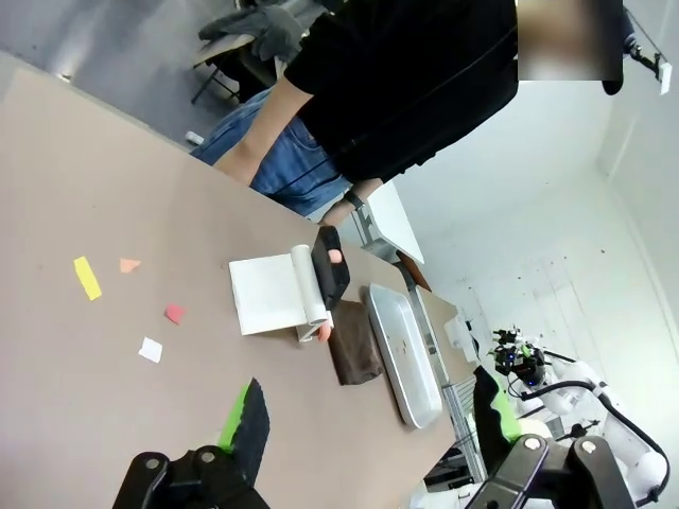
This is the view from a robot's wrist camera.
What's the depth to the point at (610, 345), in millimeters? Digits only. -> 2940
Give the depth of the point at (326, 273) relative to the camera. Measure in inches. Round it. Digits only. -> 21
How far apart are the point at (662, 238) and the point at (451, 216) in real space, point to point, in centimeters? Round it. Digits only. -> 216
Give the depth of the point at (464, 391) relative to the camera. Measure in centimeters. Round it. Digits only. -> 216
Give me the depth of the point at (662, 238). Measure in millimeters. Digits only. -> 2399
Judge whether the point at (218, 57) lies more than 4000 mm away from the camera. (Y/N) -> N
